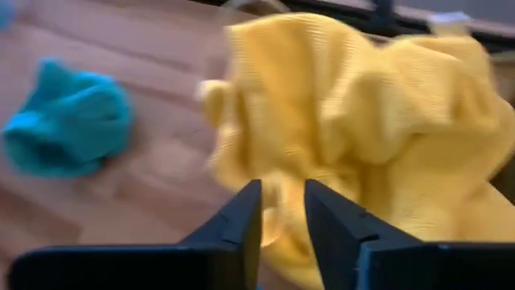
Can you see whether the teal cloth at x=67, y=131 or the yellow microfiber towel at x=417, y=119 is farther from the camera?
teal cloth

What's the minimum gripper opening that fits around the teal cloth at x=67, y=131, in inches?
5.0

